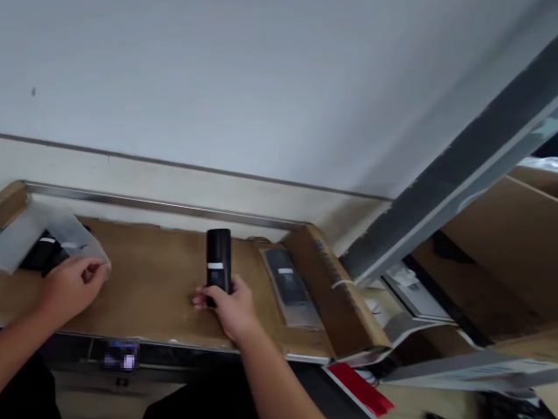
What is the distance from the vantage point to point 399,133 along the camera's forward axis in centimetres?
60.2

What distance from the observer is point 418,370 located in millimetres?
1253

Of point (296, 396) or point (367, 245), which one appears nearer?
point (296, 396)

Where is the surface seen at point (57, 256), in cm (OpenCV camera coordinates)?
(-36.7, 10.1, 37.7)

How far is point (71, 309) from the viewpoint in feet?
0.904

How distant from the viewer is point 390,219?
1.822ft

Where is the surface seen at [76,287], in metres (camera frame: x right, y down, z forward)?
(-0.257, 0.135, 0.295)

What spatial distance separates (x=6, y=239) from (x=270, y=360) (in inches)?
18.98

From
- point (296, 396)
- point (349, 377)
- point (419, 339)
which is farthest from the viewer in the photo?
point (419, 339)

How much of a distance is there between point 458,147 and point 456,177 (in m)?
0.052

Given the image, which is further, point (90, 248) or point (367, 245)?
point (367, 245)

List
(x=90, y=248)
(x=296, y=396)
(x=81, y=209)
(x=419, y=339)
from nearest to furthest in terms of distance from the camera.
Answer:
1. (x=296, y=396)
2. (x=90, y=248)
3. (x=81, y=209)
4. (x=419, y=339)

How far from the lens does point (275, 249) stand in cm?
64.9

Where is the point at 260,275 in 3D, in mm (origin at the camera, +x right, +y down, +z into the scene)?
(-31, 175, 579)

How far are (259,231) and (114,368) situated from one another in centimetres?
51.4

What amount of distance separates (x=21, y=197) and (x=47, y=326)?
0.343m

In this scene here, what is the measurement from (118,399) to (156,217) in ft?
2.494

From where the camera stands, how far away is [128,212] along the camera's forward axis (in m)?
0.536

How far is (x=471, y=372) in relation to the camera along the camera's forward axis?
1.230 meters

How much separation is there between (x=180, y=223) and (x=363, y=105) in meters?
0.397

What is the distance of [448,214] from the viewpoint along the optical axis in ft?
1.751

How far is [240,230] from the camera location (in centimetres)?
66.2
